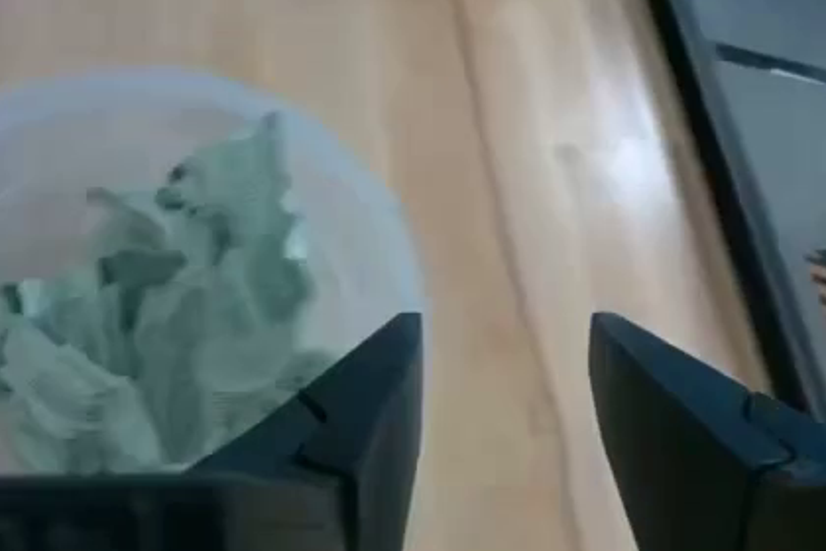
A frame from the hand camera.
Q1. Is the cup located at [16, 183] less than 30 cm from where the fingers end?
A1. Yes.

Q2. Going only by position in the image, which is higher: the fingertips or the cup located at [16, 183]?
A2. The cup located at [16, 183].

